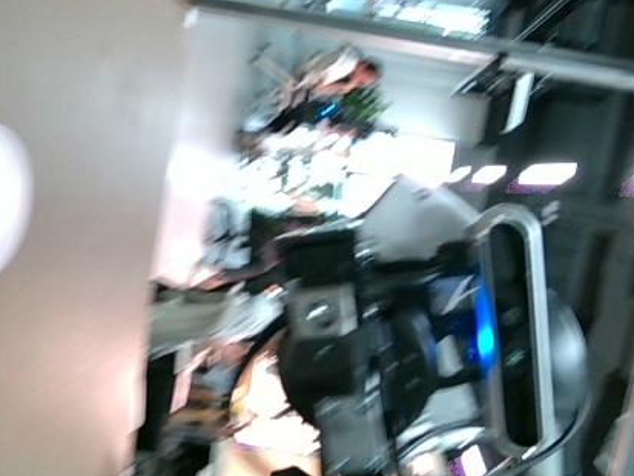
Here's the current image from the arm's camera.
Say which is more distant from the camera: point (106, 390) or point (352, 461).
point (106, 390)
Between point (528, 464) and point (493, 60), how much farther out is the latter in millimetres? Digits only.
858
Roughly how much farther back than point (472, 266) is point (92, 436) in millimetres? Digits only.
916
